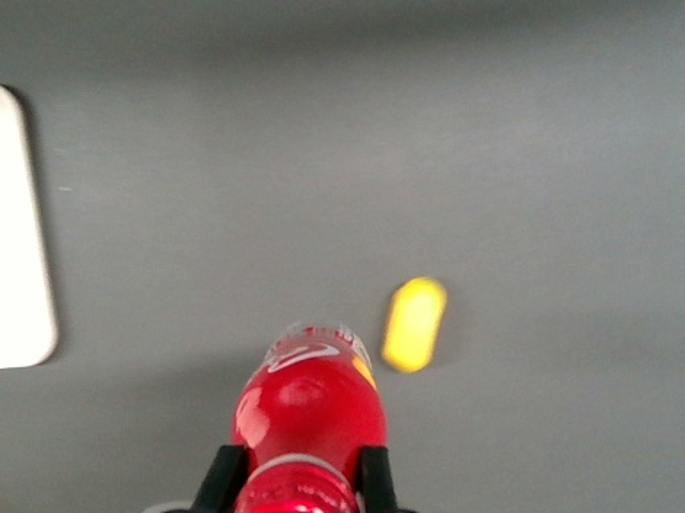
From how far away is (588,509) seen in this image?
1.732ft

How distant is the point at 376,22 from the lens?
491 millimetres

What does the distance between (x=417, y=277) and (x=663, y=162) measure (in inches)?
9.31

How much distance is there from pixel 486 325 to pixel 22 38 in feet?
1.596

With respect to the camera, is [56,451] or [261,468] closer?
[261,468]

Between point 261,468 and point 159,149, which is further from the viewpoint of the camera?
point 159,149

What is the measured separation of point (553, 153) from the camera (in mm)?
499

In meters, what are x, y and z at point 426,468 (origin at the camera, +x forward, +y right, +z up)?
(0.527, 0.080, -0.202)

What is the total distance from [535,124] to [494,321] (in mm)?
177

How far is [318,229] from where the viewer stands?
50.7cm

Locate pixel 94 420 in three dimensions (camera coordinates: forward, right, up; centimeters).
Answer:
(52.7, -24.0, -15.8)

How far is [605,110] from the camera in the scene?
49.5 centimetres

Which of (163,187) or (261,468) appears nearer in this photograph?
(261,468)

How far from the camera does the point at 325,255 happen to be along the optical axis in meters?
0.509

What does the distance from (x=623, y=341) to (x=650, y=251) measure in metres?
0.085

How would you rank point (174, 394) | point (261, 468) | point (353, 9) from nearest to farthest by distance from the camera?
point (261, 468) → point (353, 9) → point (174, 394)

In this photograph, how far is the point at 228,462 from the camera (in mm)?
136

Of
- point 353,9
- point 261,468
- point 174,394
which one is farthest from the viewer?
point 174,394

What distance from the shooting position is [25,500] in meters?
0.536

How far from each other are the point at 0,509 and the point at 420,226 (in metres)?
0.498

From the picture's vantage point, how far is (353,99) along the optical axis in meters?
0.497

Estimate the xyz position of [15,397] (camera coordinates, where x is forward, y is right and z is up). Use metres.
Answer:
(0.526, -0.316, -0.136)

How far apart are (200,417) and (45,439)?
15.6 centimetres
